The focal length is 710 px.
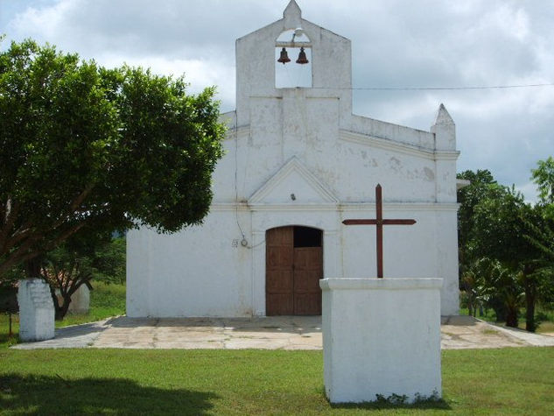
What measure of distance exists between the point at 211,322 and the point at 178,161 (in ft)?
27.5

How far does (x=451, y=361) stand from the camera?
1116cm

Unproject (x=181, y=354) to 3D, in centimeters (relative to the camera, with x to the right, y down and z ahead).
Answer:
(-157, 241, 1167)

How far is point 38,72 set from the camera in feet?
26.5

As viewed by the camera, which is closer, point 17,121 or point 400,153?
point 17,121

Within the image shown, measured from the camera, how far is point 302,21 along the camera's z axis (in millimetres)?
17906

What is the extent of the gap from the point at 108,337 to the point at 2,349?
2.09m

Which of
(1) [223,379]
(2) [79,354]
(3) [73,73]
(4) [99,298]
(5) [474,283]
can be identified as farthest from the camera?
(4) [99,298]

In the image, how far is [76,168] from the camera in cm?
777

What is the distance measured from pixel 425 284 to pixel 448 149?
10.6 meters

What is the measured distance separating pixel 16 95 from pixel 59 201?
4.26 feet

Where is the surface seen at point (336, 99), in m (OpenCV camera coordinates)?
(1.50, -2.74, 17.88)

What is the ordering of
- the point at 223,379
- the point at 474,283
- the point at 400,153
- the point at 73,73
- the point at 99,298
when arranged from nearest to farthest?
the point at 73,73
the point at 223,379
the point at 400,153
the point at 474,283
the point at 99,298

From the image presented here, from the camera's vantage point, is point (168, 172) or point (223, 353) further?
point (223, 353)

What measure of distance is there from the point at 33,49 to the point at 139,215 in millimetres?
2378

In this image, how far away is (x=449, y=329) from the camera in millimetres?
15289

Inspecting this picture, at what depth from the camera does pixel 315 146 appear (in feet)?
58.2

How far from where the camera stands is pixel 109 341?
524 inches

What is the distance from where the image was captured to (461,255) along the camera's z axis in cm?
2839

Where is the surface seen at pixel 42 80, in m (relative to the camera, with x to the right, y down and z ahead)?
(-2.70, -1.47, 8.15)

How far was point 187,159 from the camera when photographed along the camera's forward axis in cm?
891

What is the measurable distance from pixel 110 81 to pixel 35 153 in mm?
1544
